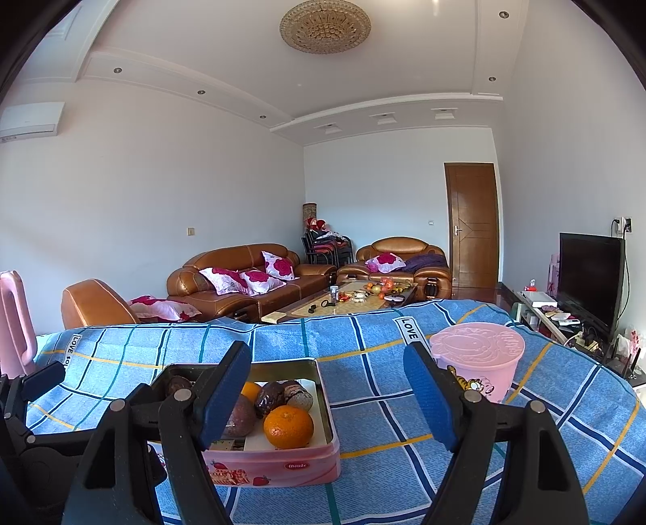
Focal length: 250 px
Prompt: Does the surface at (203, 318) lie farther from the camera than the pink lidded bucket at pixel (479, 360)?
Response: Yes

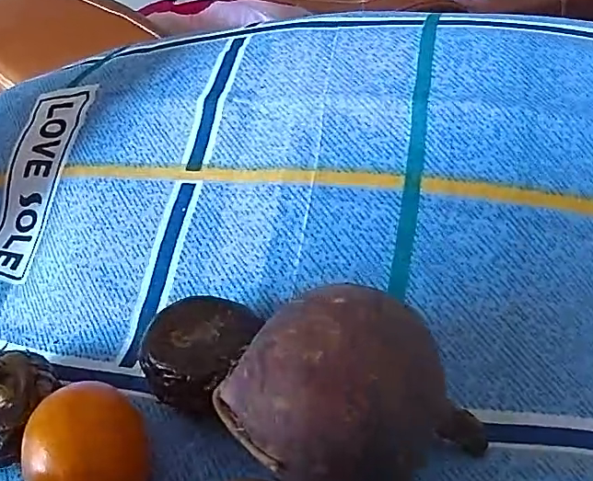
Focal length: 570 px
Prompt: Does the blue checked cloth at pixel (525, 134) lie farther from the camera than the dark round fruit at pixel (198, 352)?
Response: Yes

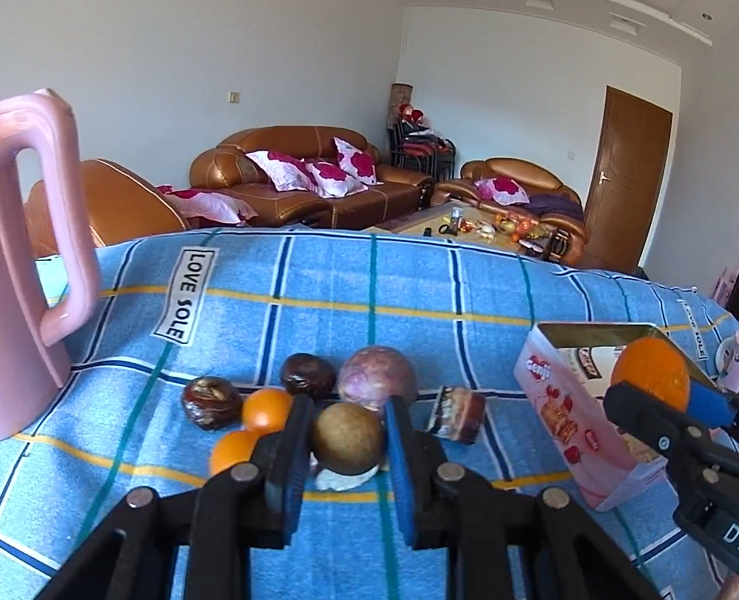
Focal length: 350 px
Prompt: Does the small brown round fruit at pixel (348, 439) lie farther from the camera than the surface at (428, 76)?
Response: No

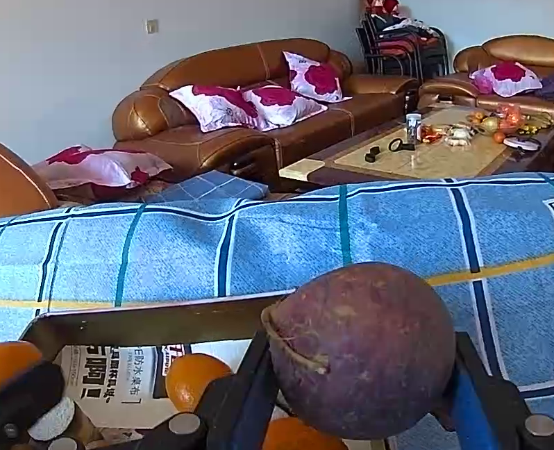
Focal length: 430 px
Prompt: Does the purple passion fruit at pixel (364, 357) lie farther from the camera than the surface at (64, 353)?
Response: No

